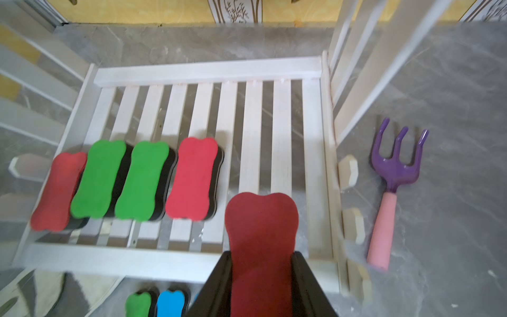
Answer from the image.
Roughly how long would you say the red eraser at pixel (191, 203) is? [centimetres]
6.7 centimetres.
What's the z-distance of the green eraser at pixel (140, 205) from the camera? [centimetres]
15.7 centimetres.
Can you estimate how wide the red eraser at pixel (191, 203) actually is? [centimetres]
3.7 centimetres.
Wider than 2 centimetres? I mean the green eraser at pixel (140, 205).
Yes.
